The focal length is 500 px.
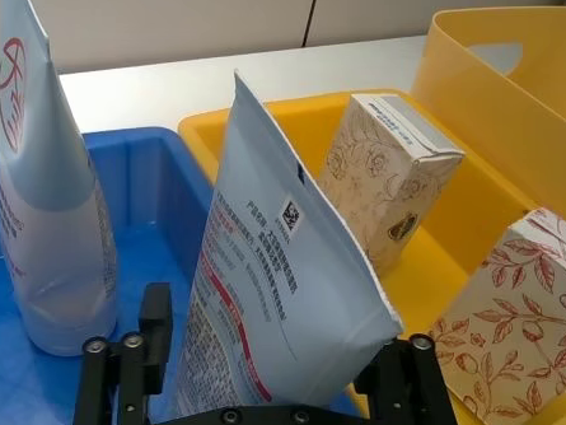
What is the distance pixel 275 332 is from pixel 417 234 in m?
0.26

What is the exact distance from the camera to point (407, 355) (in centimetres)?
15.1

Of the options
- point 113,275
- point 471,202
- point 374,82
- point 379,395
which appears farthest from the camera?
point 374,82

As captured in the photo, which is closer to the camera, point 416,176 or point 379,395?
point 379,395

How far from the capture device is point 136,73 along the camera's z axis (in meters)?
0.45

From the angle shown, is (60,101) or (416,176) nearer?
(60,101)

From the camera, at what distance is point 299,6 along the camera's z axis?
55.4 cm

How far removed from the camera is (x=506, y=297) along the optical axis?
0.24 metres

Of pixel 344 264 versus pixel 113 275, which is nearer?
pixel 344 264

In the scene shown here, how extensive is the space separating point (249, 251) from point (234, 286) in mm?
13

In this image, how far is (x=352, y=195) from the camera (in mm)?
296

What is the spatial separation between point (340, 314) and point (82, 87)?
0.38 m

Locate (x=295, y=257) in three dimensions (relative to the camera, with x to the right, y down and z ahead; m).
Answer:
(0.003, 0.011, 0.122)

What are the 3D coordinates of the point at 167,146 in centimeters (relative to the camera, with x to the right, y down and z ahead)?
(-6.5, -3.6, 27.7)

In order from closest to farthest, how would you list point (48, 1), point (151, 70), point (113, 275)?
point (113, 275) → point (48, 1) → point (151, 70)

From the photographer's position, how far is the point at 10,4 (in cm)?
13.7

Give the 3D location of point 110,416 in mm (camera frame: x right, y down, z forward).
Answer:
(-47, 56, 130)

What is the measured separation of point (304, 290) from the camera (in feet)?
0.39

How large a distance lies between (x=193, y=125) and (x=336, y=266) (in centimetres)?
20.2

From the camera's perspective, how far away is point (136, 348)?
0.473 feet

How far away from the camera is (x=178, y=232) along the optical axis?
0.28 meters

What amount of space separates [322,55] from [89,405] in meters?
0.52

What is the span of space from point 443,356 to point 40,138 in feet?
0.74
